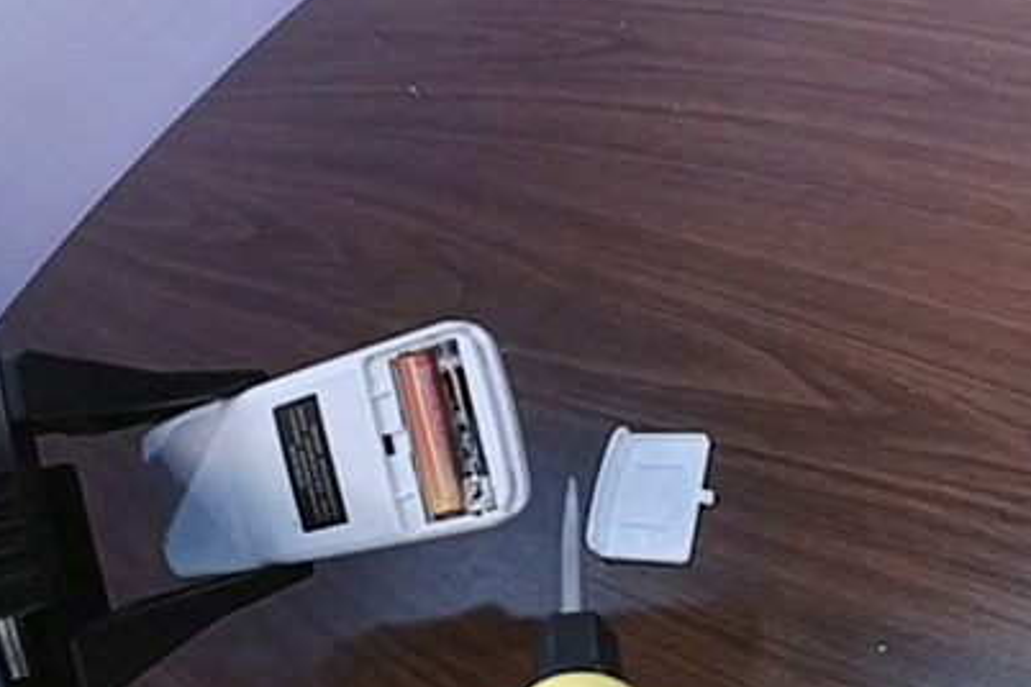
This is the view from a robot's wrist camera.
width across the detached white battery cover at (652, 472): 4.1 cm
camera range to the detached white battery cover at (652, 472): 30.2 cm
